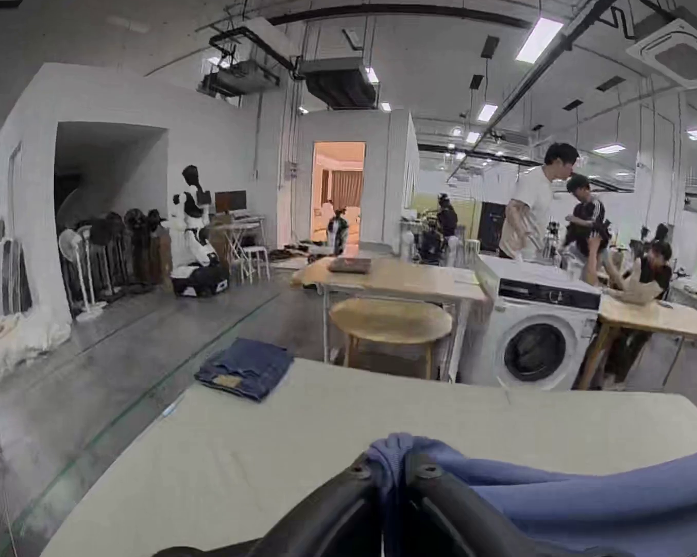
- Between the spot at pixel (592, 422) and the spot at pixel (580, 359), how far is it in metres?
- Approximately 0.73 metres.
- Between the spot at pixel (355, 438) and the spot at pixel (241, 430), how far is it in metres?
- Approximately 0.29 metres.
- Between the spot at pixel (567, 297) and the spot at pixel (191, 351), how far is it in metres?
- Approximately 2.58 metres.
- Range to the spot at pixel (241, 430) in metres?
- Around 0.64 metres.
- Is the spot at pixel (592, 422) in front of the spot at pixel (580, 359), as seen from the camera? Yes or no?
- yes
